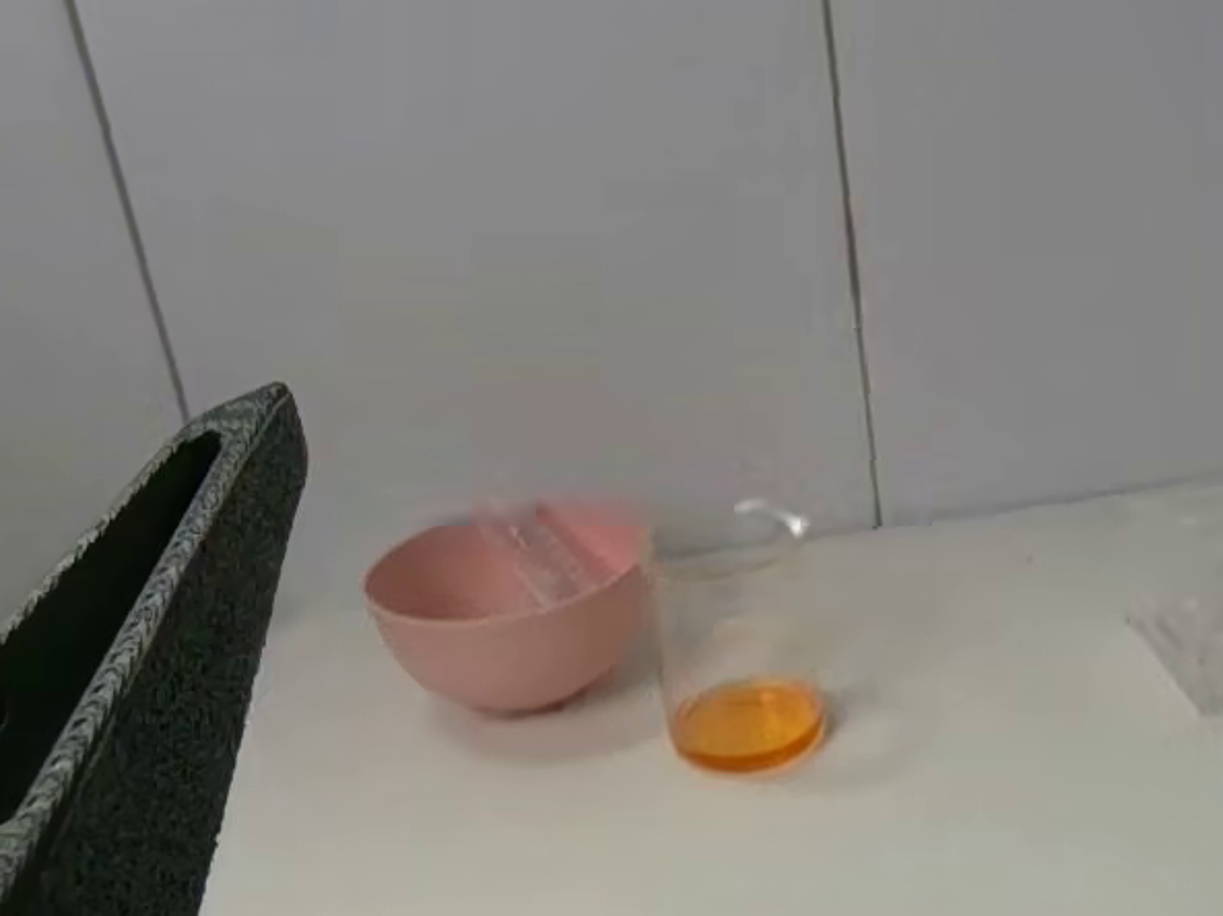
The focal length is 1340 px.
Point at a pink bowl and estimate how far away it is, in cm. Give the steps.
Pixel: (510, 655)
Opposite edges: (385, 639), (647, 584)
Apparent span = √((647 - 385)² + (639 - 584)²) = 268 px
Physical span ≈ 12.9 cm
Distance = focal length × physical span / apparent span = 1340 × 12.9 / 268 = 64.5 cm
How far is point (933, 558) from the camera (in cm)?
76.5
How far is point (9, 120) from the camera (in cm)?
71.3
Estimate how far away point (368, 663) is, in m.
0.742
